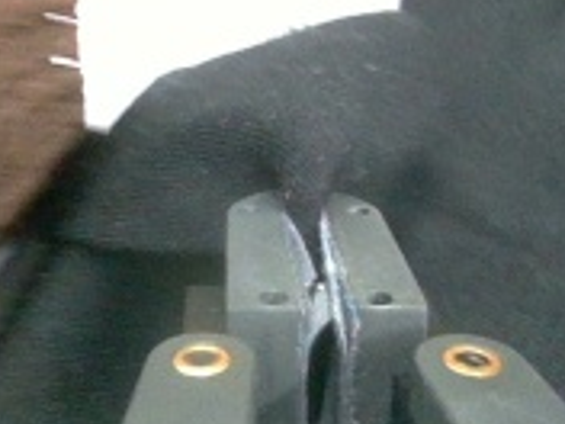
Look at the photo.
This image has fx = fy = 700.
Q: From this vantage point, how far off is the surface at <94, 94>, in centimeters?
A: 18.1 cm, roughly.
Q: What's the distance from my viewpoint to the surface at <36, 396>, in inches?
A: 4.7 in from the camera.
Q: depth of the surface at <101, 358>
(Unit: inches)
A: 4.9 in or so.
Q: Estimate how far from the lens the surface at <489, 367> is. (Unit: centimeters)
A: It's 7.2 cm away.
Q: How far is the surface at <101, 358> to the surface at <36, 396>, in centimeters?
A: It comes to 1.3 cm.
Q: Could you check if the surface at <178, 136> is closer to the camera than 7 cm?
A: Nope.
